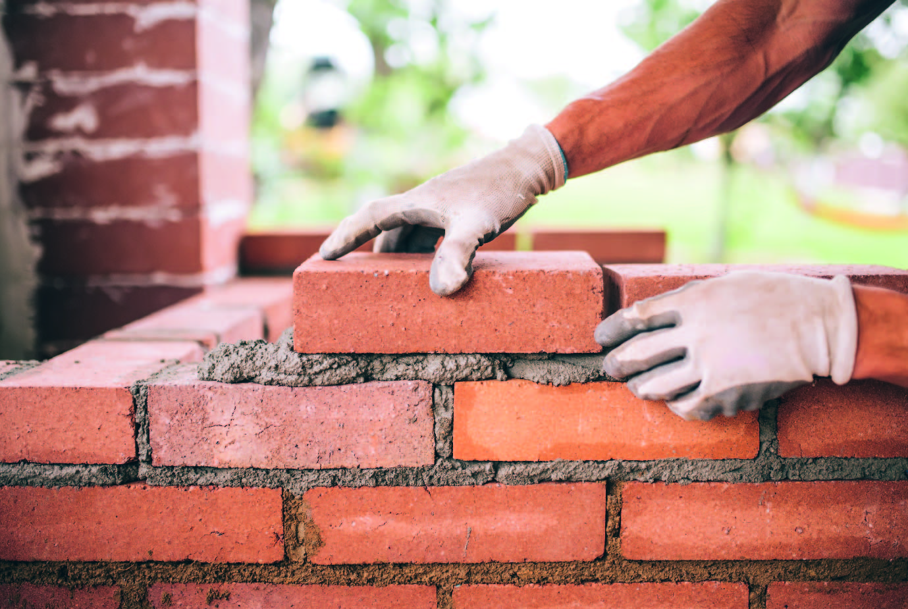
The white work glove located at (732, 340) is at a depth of twenty-three inches.
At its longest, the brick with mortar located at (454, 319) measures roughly ten inches.
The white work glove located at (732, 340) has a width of four inches.
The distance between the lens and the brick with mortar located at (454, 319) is twenty-five inches.
